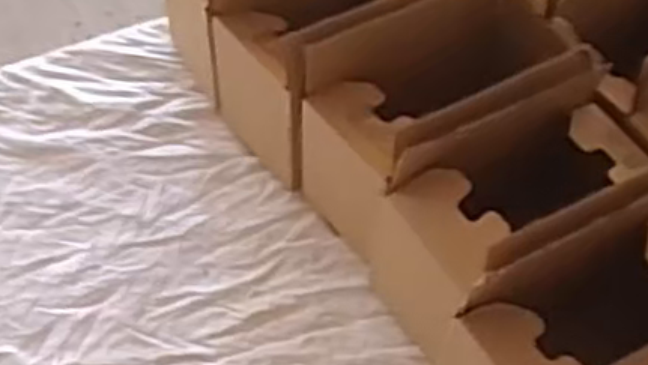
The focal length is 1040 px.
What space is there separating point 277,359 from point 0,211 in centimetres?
27.7

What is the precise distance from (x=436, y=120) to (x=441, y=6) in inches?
5.38

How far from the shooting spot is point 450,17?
830mm

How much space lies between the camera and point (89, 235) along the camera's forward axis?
2.890 feet

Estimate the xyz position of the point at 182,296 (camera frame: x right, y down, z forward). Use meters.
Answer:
(-0.115, 0.093, 0.855)

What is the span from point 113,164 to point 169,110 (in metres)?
0.074

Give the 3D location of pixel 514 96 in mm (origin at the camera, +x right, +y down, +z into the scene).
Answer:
(134, -60, 722)

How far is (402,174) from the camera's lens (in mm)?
735

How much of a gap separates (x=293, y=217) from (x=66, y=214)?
0.194 meters

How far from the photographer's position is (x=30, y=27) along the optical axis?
212.1 centimetres

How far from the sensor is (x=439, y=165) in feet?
2.398

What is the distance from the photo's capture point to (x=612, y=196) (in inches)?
27.33

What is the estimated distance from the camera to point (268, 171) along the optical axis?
3.075ft

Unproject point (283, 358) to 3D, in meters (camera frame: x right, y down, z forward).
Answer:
(-0.031, 0.137, 0.813)

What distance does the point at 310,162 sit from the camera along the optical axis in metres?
0.877

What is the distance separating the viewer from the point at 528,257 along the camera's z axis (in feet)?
2.186

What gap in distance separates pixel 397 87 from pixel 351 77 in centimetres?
7.3

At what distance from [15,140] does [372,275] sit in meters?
0.346
